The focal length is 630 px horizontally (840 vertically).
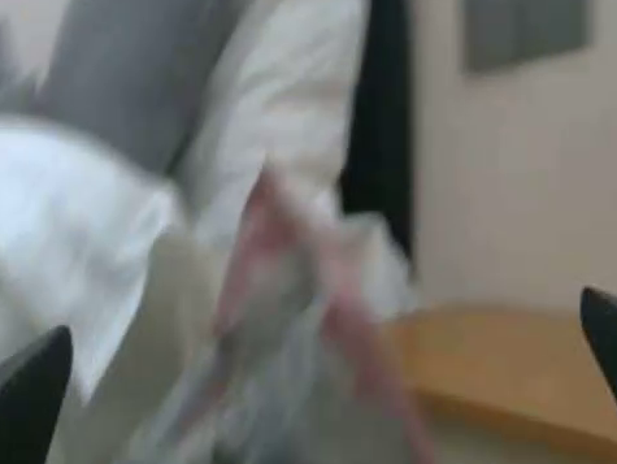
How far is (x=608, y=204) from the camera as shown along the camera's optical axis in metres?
0.734

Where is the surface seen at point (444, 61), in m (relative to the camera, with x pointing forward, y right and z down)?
(0.896, 0.187, -0.176)

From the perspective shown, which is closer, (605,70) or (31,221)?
(31,221)

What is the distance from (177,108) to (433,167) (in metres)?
0.366

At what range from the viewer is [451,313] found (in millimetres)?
796

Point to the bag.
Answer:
[304,445]

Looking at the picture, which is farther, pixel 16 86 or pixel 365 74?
pixel 365 74

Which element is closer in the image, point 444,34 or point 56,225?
point 56,225

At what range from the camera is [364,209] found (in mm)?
931

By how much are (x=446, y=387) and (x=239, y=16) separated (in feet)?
1.765

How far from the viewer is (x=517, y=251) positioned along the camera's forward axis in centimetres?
82.4

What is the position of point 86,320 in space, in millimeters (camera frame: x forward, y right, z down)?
(470, -169, 50)

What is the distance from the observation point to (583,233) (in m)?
0.756

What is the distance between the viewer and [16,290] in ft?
1.565

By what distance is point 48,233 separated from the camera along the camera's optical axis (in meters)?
0.488

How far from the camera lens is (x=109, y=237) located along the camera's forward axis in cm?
47.9

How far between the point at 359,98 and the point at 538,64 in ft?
0.794

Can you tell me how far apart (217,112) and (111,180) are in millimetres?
372
